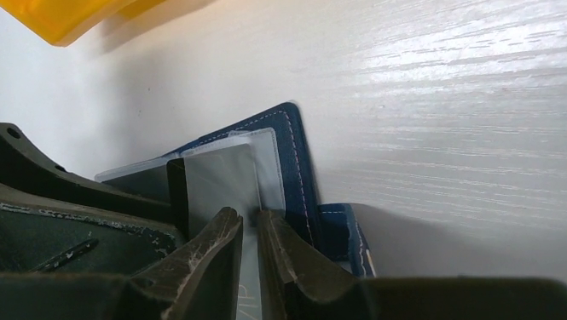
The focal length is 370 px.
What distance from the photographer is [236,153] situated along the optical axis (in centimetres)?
16.0

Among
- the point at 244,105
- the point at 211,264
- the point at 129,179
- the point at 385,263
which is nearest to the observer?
the point at 211,264

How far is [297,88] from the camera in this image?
5.62 inches

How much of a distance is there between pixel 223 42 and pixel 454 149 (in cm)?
10.7

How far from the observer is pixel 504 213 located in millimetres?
103

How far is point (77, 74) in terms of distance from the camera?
0.272 meters

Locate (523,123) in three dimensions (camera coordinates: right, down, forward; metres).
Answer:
(0.061, -0.009, 0.099)

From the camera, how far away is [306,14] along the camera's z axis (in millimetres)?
137

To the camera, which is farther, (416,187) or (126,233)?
(126,233)

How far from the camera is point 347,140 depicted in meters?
0.131

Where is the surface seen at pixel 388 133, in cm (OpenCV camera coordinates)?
(3.4, -0.9, 12.2)

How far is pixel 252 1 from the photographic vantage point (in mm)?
152

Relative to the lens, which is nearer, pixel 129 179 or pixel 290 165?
pixel 290 165

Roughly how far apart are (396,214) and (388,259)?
0.016 metres

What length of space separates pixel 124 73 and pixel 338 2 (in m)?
0.153

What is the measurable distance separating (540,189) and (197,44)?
0.486ft

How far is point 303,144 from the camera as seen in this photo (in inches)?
5.57

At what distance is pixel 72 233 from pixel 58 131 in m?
0.210

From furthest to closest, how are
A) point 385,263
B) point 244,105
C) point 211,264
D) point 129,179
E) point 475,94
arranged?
point 129,179
point 244,105
point 385,263
point 475,94
point 211,264

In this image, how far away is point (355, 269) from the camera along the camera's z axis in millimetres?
125

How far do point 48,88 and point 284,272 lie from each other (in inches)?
12.87

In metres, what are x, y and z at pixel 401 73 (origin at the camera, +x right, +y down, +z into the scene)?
(0.036, -0.027, 0.117)
